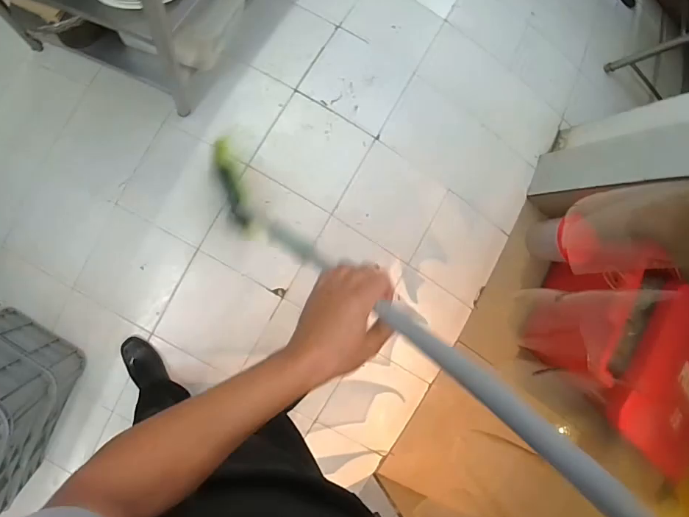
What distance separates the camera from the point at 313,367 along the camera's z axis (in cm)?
44.4

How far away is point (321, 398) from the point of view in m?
1.48

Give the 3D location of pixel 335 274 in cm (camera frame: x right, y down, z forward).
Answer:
(-1.0, 1.8, 50.3)

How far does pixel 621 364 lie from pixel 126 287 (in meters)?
1.55

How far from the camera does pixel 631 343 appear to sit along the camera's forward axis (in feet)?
3.88

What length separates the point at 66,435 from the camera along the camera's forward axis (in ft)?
3.93

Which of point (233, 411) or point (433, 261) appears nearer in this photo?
point (233, 411)

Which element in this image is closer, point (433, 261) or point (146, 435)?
point (146, 435)

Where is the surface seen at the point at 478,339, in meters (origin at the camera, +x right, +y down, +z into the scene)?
(0.487, 0.271, 1.560)

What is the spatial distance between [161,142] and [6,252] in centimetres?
64.6

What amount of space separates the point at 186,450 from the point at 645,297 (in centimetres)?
136.8

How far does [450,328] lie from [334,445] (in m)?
0.59

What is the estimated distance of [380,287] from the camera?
0.48 m

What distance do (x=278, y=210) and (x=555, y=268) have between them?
107.0 cm

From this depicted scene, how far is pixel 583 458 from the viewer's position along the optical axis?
0.762ft

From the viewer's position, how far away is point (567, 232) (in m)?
1.16

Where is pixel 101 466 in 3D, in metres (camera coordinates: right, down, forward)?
(-0.216, 0.185, 0.333)

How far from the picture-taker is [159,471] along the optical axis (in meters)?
0.35

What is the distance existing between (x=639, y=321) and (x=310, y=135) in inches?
46.90

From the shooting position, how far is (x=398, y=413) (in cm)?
152.8
